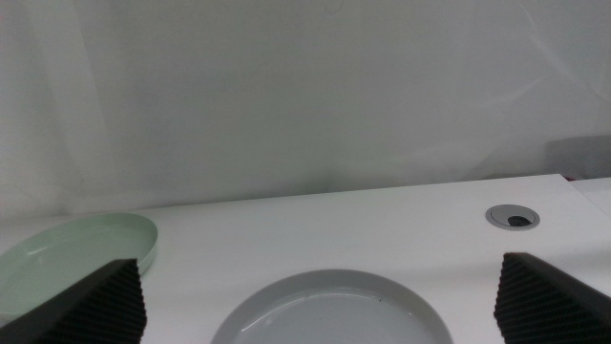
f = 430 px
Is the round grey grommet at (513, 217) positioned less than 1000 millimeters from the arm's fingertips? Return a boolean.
True
